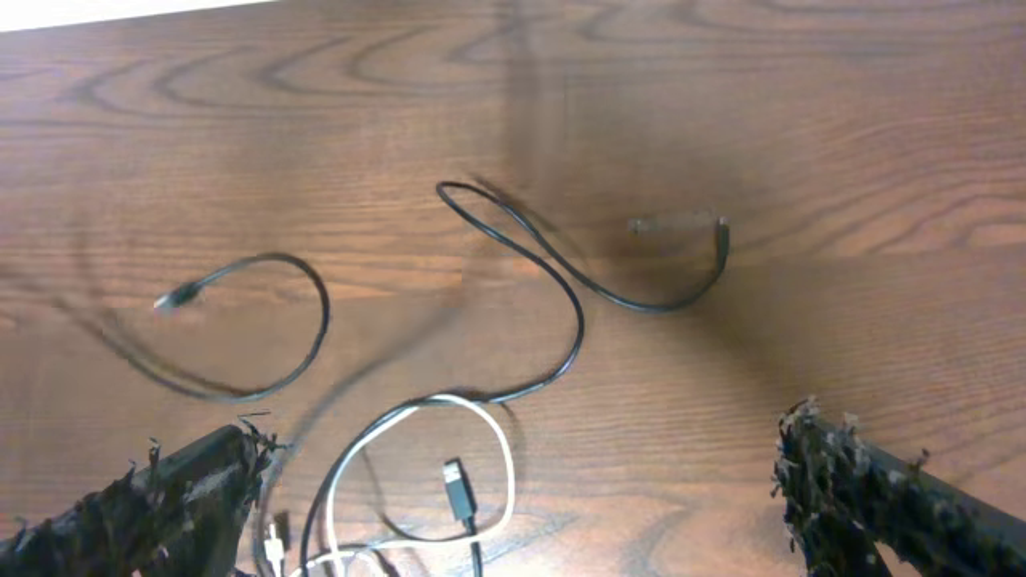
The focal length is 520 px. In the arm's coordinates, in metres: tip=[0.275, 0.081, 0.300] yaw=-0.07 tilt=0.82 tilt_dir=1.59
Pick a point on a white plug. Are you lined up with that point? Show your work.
White plug: pixel (273, 544)
Where the gripper would land if it went straight down: (547, 491)
Gap right in the image ≈ -0.203 m
Gap up in the image ≈ -0.039 m
Image right, in the arm's axes = (cos(yaw), sin(yaw)) = (cos(-0.07), sin(-0.07)) = (0.998, -0.070)
Image up, in the arm's axes = (-sin(yaw), cos(yaw)) = (0.070, 0.998)
Move = gap right · image right + gap up · image up = -0.203 · (0.998, -0.070) + (-0.039) · (0.070, 0.998) = (-0.205, -0.025) m
New position = tip + move = (0.275, 0.081) + (-0.205, -0.025) = (0.070, 0.056) m
Length of the move = √((-0.205)² + (-0.025)²) = 0.207 m
Lined up (within 0.02 m)? 0.207 ≥ 0.02, so no
